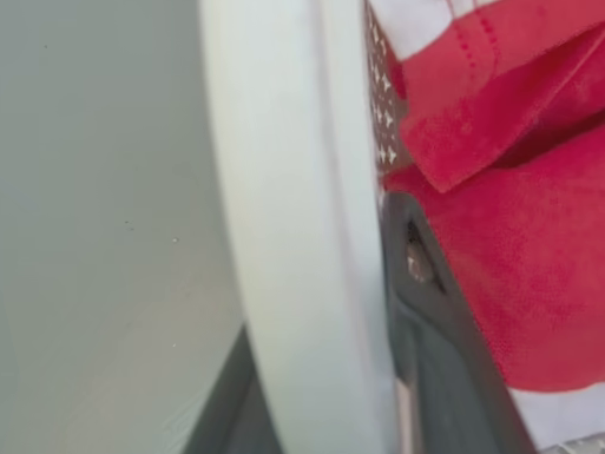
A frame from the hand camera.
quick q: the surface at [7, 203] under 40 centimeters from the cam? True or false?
true

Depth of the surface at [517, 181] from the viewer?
Approximately 11.5 centimeters.

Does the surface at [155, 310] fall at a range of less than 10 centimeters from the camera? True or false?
false

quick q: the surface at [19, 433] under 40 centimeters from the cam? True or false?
true

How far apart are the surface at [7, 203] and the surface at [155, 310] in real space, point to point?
Best guess: 6.7 centimeters.

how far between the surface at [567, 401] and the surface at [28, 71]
The distance is about 20.5 centimeters.

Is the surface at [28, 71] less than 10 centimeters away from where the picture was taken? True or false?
false

